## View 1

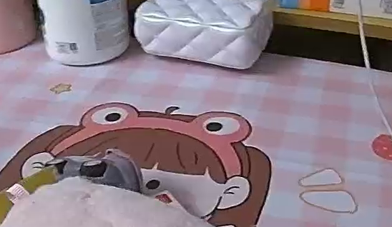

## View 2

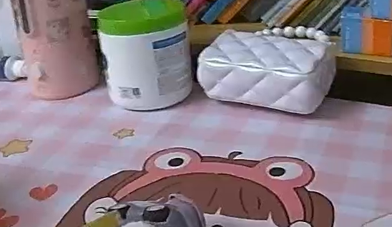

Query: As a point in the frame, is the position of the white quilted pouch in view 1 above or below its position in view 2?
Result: above
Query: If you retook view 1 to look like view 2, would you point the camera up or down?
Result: up
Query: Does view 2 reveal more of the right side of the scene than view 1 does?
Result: no
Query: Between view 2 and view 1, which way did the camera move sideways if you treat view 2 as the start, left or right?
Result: right
